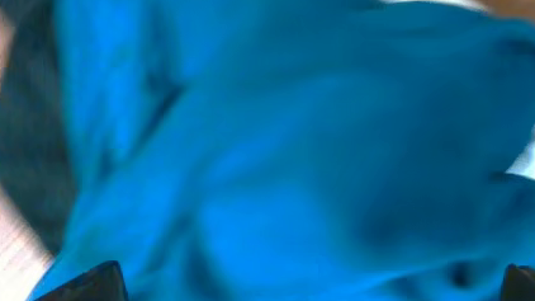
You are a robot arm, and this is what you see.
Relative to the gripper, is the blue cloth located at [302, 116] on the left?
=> Yes.
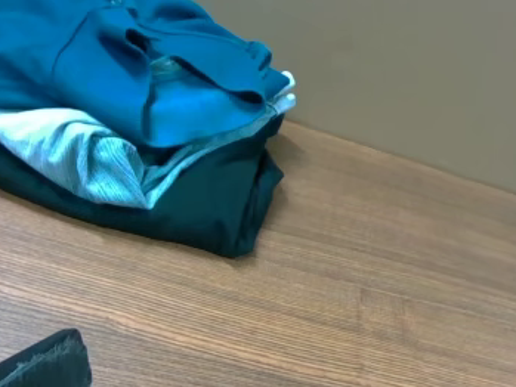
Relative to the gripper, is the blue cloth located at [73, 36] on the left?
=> Yes.
